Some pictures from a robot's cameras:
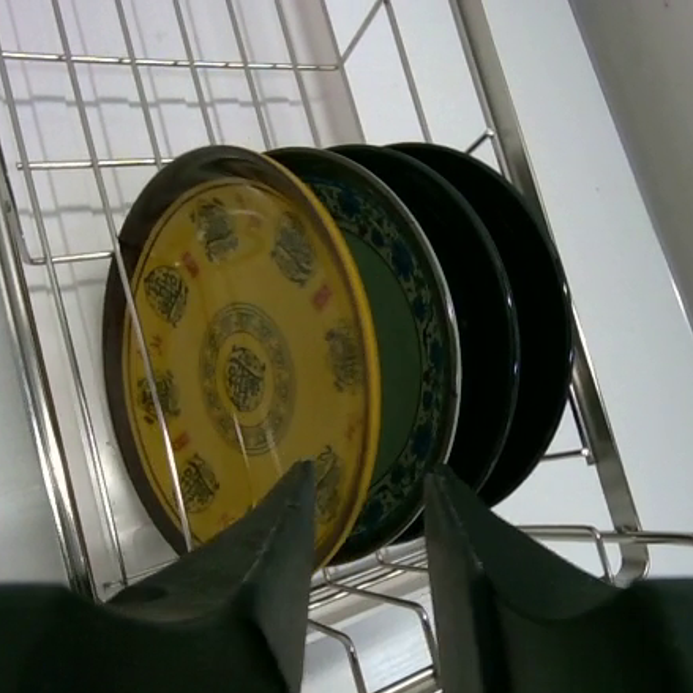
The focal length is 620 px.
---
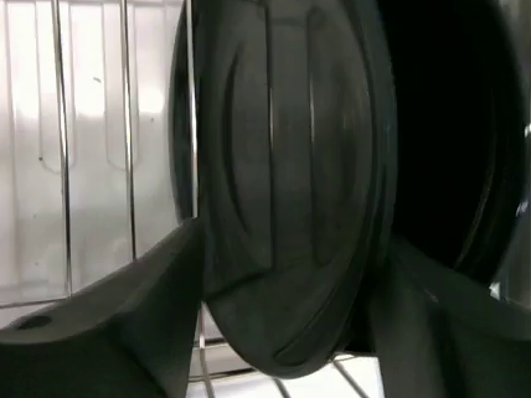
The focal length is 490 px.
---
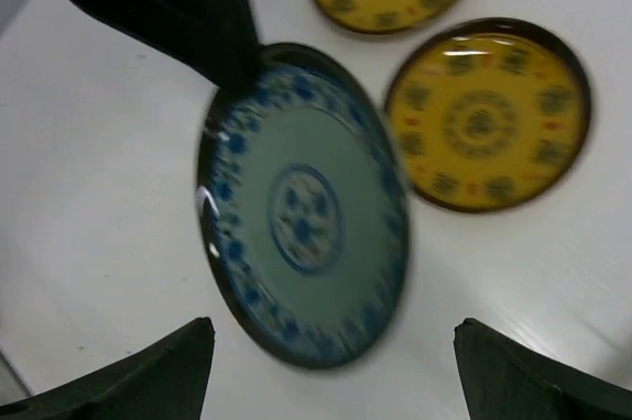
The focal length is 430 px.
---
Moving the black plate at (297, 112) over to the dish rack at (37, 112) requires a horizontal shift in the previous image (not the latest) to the left.
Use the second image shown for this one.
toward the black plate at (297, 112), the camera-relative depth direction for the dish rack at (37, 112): closer
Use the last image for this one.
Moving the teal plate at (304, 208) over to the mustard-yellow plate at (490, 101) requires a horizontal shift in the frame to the right.
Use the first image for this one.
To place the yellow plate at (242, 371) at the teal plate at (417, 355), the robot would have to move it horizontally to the right in the image.
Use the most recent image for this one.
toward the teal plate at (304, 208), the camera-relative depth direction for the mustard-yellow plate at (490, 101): closer
